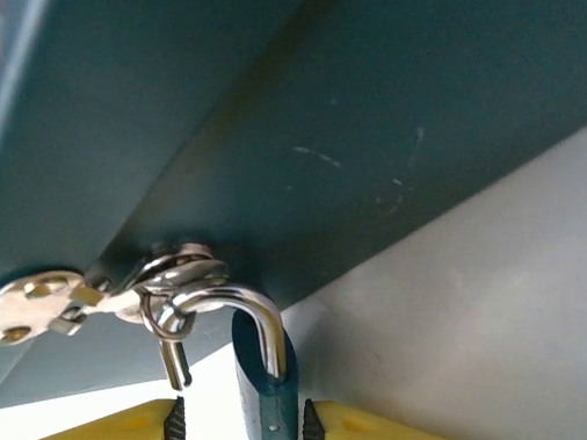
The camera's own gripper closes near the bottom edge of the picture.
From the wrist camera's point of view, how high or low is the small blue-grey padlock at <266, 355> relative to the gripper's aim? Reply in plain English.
Move 1.9cm up.
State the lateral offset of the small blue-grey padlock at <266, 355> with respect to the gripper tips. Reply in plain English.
Probably 0.4cm to the right.
